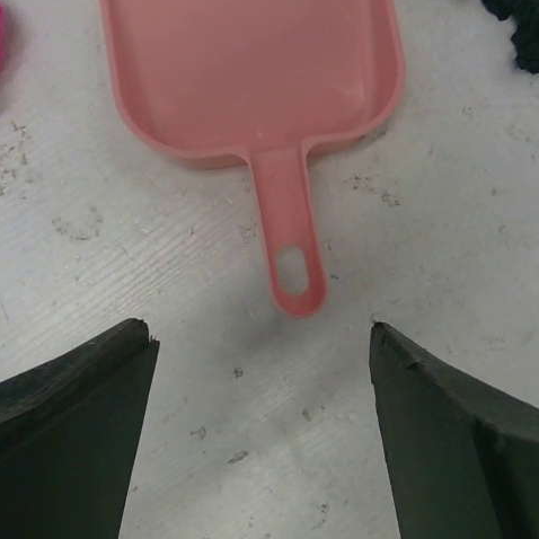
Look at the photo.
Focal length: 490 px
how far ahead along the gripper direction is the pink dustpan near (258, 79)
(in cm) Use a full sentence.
For the fingertips to be even with the pink dustpan near (258, 79), the arm must advance 15.9 cm.
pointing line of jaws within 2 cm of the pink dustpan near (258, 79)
Yes
